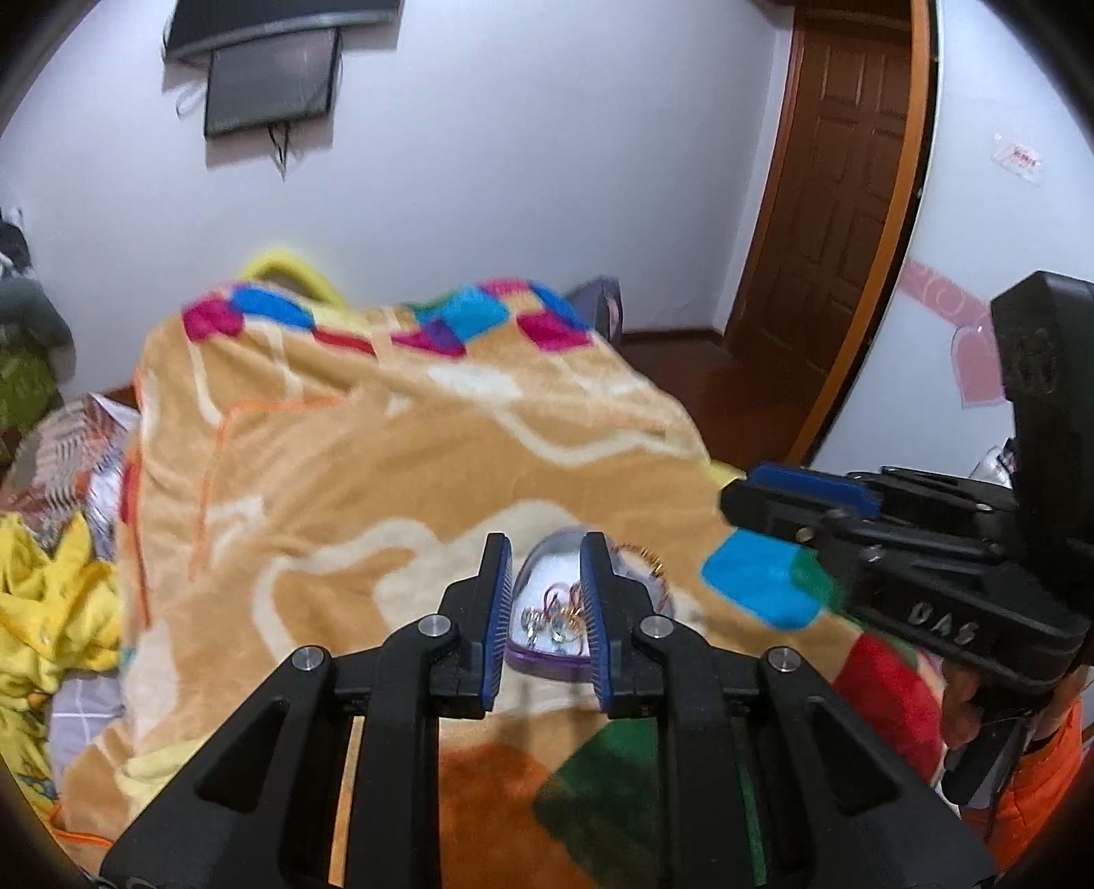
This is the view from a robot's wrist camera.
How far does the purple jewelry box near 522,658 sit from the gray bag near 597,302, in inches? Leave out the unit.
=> 54
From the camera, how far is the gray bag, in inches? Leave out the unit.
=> 56
